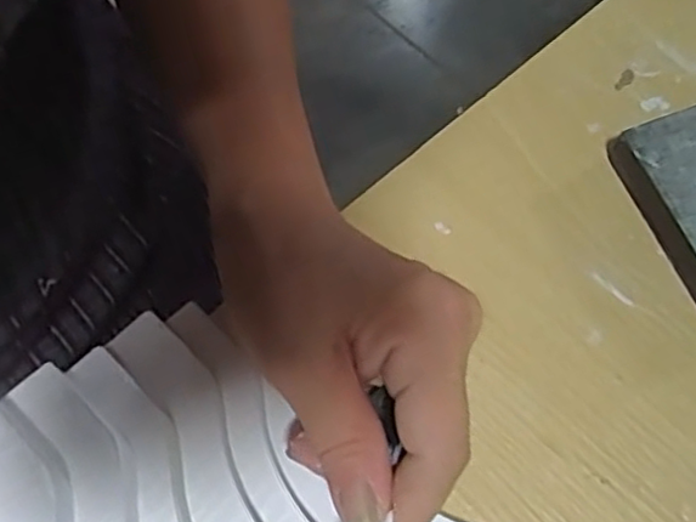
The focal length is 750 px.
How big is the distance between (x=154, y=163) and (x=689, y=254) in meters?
0.335

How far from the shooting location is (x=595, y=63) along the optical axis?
0.386 meters

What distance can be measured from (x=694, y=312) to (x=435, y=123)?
3.648 feet

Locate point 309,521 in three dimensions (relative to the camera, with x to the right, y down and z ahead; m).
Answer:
(-0.013, 0.088, 0.258)

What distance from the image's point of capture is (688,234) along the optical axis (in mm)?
319

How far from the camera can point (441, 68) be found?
4.682 feet

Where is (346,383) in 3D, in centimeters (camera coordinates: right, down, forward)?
(0.0, 3.7, 22.8)

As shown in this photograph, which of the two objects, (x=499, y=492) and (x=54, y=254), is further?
(x=54, y=254)

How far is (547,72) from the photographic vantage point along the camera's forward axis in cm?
38.4

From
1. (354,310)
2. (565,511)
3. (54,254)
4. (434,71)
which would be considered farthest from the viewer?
(434,71)

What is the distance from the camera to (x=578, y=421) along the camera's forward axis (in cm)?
31.2

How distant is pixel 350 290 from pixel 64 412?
90 millimetres

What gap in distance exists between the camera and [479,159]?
0.363m

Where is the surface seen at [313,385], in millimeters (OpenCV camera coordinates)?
(-10, 37, 226)

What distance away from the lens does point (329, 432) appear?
226mm

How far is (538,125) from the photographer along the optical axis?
36.8 centimetres

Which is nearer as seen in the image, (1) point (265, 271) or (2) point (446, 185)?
(1) point (265, 271)

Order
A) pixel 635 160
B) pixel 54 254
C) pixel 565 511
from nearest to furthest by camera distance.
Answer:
1. pixel 565 511
2. pixel 635 160
3. pixel 54 254

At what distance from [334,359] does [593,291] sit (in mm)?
158

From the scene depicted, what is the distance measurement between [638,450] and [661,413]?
20 mm

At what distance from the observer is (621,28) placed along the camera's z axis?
1.316ft

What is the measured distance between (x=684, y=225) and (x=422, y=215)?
119mm

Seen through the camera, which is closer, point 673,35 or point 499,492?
point 499,492
